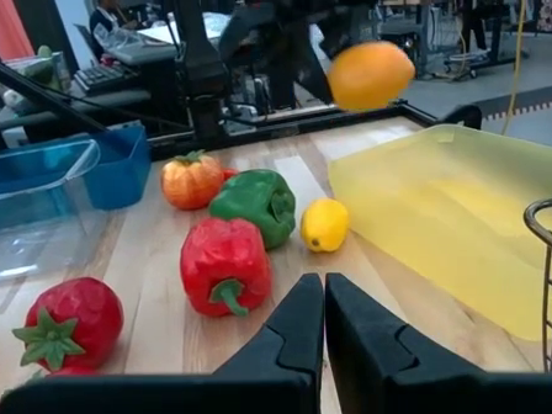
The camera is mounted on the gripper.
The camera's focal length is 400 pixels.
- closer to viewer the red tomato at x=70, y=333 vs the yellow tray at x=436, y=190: The red tomato.
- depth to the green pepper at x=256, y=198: 38.3 cm.
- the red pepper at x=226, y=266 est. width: 7.1 cm.
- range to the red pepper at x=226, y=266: 30.2 cm.
